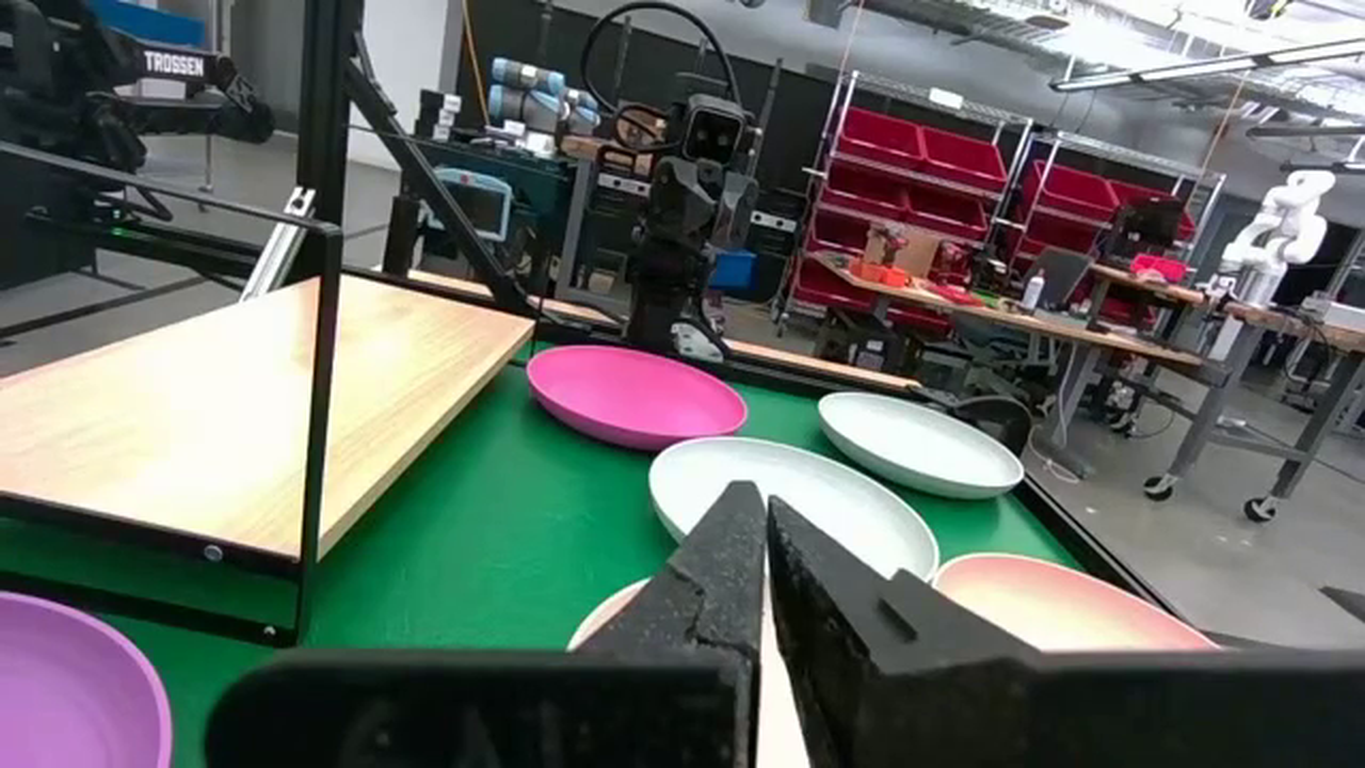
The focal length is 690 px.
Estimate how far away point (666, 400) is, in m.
0.624
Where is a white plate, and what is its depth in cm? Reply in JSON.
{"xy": [907, 440], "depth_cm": 67.3}
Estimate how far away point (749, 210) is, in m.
0.572
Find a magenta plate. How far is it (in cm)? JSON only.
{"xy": [82, 694], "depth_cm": 22.4}
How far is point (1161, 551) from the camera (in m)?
2.621
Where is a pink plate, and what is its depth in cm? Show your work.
Position in the image: (628, 395)
Edges: (530, 375), (741, 424)
Size in pixels = √((741 − 530)² + (424 − 375)²) = 217 px
Physical size ≈ 18.4 cm
Depth = focal length × physical size ÷ size in pixels = 690 × 18.4 ÷ 217 = 58.5 cm
